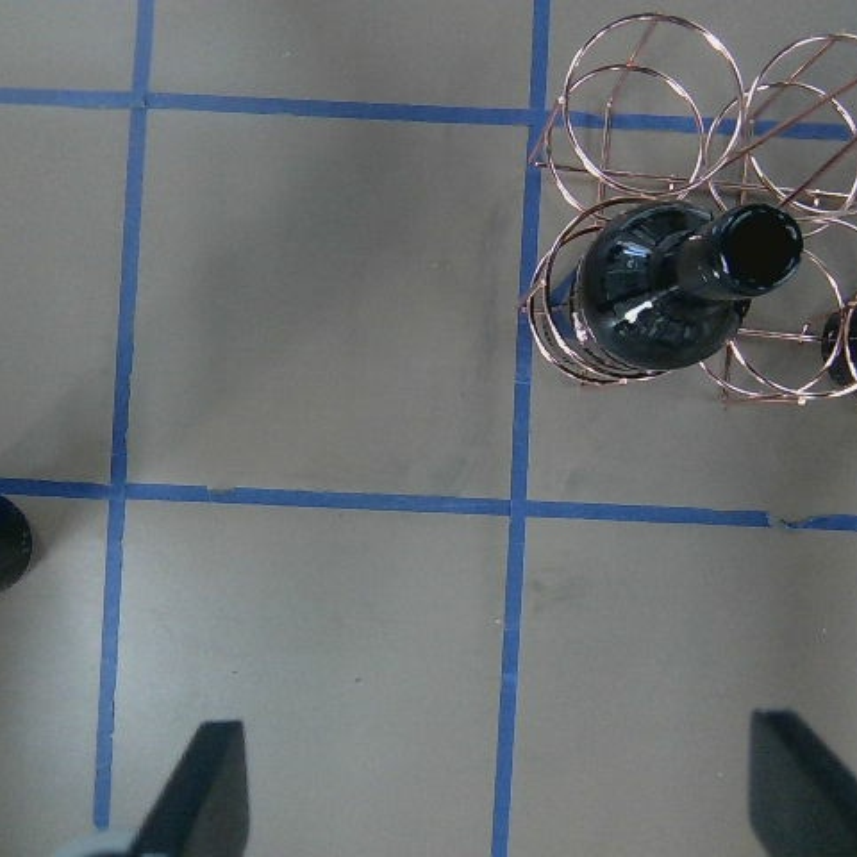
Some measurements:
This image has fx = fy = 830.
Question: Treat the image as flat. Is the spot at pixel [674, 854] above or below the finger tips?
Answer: Below

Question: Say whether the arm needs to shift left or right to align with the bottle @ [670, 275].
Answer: Right

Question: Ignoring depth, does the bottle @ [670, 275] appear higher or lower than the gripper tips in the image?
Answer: Higher

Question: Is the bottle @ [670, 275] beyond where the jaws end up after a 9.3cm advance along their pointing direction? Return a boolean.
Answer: True

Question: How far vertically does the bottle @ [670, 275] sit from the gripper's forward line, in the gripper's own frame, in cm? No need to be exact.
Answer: Up 10cm

